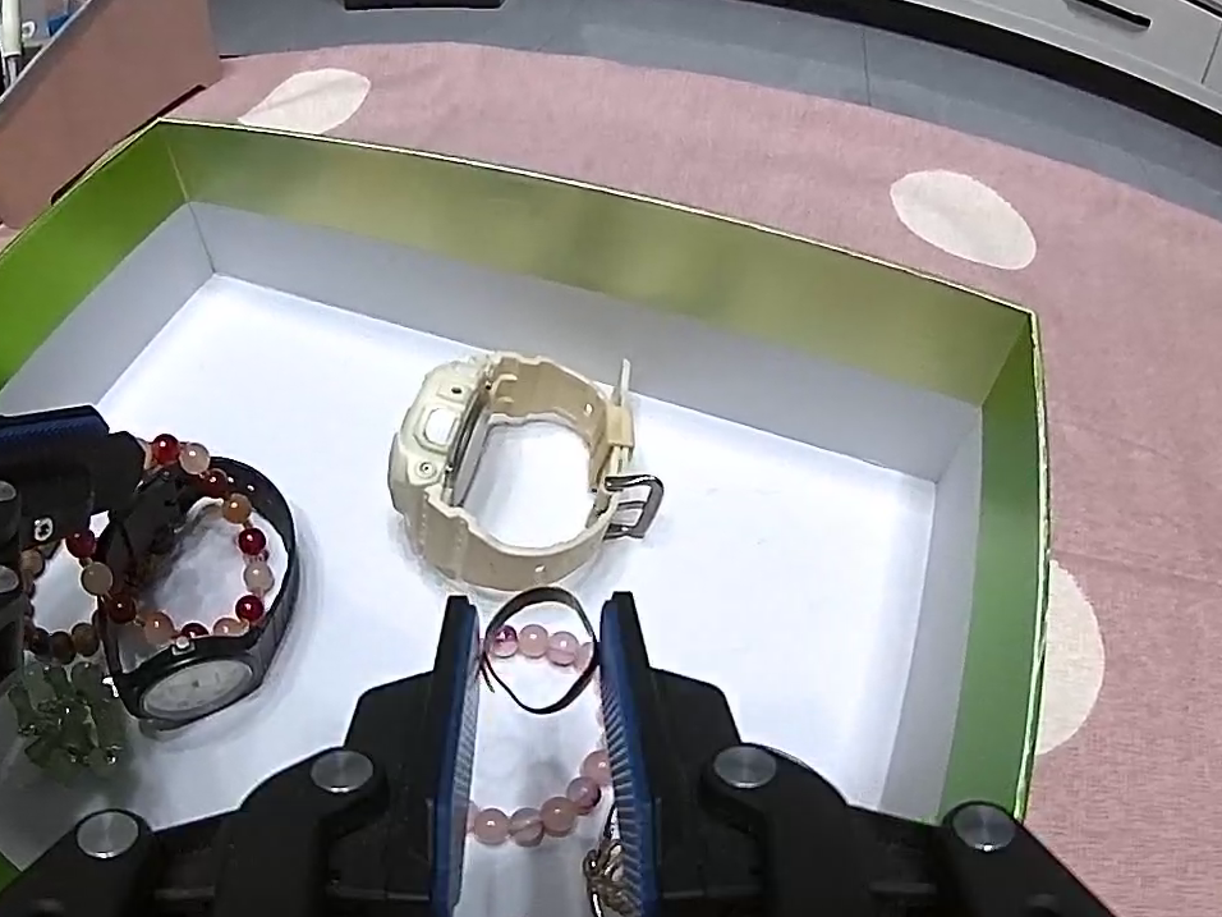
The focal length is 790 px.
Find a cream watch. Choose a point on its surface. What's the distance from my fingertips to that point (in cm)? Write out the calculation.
Where the fingertips would meet: at (551, 635), depth: about 12.9 cm
Cream watch: at (481, 393), depth: about 20.4 cm
Ahead = object depth - fingertip depth = 20.4 - 12.9 = 7.5 cm
Right of the fingertips: about -1.8 cm
Down from the fingertips: about -4.3 cm
Total distance = sqrt(ahead^2 + right^2 + down^2) = sqrt(7.5^2 + (-1.8)^2 + (-4.3)^2) = 8.8 cm
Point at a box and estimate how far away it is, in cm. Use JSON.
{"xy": [836, 416], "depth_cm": 21.5}
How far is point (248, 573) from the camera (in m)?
0.203
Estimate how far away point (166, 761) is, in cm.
17.1
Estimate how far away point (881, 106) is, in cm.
125.1
